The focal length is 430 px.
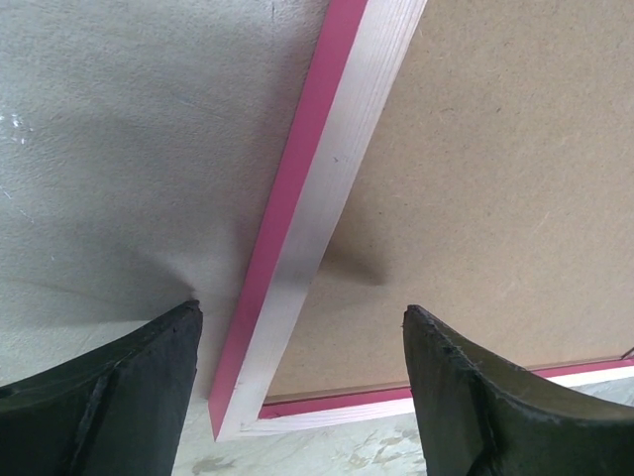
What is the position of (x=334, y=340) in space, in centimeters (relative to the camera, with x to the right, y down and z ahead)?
(0.7, 4.4, 18.1)

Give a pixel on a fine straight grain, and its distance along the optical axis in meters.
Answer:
(315, 198), 0.123 meters

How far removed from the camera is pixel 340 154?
0.12 metres

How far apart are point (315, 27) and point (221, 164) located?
0.144 ft

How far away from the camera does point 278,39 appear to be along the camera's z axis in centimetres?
10.6

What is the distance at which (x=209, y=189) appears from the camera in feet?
0.41

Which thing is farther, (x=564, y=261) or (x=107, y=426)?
(x=564, y=261)

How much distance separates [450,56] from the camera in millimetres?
122

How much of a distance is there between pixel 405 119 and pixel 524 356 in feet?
0.62

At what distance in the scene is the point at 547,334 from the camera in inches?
9.67

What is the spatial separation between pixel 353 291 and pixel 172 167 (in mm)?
83

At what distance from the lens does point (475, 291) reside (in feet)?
0.64

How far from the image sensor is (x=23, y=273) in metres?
0.12

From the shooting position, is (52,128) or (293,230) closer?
(52,128)

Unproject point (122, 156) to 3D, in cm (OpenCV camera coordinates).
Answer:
(-5.0, -2.1, 11.1)

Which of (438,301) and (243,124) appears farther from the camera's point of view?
(438,301)

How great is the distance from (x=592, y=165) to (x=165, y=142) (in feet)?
0.54

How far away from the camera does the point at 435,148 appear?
139 mm
